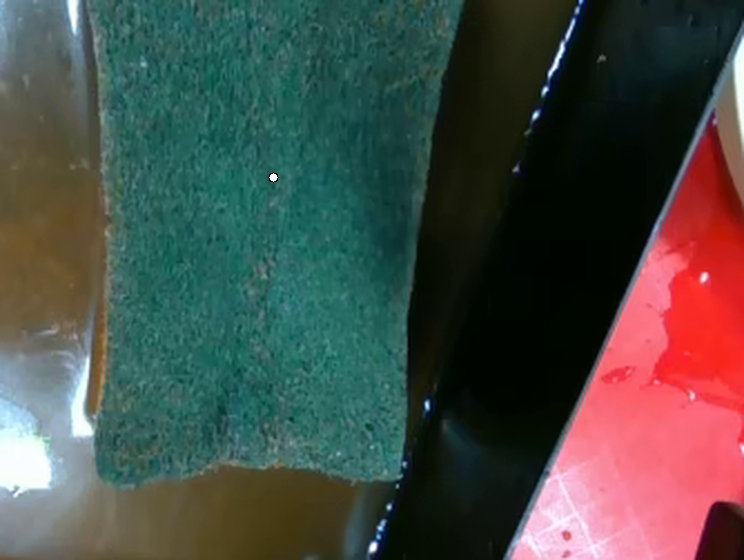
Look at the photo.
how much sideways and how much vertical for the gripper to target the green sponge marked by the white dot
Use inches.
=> Adjust 0.4 in to the left and 1.2 in up.
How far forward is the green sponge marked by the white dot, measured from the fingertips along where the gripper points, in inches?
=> 2.3 in forward.
